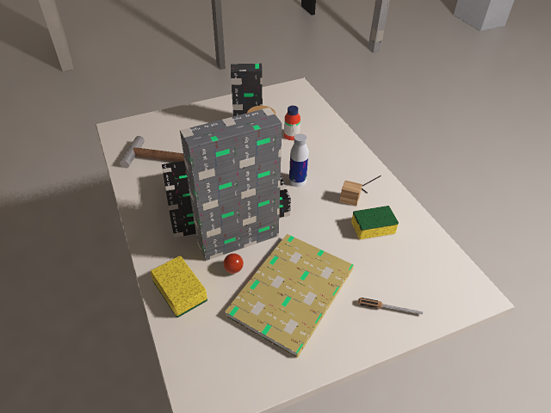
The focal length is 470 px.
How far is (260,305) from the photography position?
92.6 cm

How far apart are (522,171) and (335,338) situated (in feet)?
6.55

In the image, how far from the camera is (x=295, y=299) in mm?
937

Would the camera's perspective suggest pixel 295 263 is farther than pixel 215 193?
Yes

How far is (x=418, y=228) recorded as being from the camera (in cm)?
110.1

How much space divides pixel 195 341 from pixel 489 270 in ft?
5.05

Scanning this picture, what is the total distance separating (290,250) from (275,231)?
2.47 inches

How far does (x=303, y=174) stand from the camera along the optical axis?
1.17 m

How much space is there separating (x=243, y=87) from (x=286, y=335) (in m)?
0.70

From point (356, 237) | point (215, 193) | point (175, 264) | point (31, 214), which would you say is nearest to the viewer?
point (215, 193)

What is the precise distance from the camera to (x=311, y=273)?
38.76 inches

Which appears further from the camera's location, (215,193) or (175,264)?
(175,264)

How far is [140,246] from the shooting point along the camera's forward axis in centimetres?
104.9

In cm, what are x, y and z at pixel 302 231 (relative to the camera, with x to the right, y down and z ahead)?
(6.3, 5.7, 109.0)

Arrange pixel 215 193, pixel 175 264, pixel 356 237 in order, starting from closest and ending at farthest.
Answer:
1. pixel 215 193
2. pixel 175 264
3. pixel 356 237

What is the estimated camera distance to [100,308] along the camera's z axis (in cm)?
183.9

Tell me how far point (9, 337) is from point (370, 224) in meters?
1.48

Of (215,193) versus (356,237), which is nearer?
(215,193)

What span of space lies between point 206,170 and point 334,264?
1.147ft

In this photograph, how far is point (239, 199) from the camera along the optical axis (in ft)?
3.08

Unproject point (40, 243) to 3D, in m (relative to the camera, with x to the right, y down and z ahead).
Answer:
(-1.059, 0.169, 2.068)

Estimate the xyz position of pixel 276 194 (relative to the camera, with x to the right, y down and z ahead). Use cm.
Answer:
(0.3, -2.4, 98.0)

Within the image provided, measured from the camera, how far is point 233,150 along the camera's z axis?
847 mm
